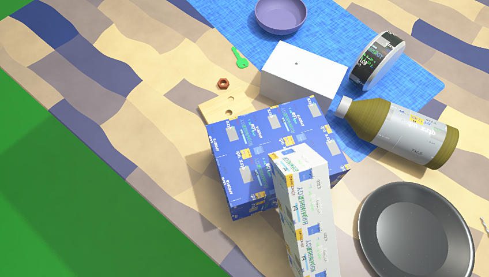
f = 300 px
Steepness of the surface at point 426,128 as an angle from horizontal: 7 degrees
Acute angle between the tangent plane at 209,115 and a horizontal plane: 0 degrees
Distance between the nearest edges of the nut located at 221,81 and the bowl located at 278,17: 4.4 inches
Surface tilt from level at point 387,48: 14 degrees
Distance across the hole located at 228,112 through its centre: 0.4 inches
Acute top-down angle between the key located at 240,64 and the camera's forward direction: 26 degrees
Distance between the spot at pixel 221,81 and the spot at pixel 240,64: 1.9 inches
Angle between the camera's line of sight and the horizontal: 64 degrees
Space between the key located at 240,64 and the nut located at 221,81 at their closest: 1.3 inches
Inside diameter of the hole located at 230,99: 0.4 inches
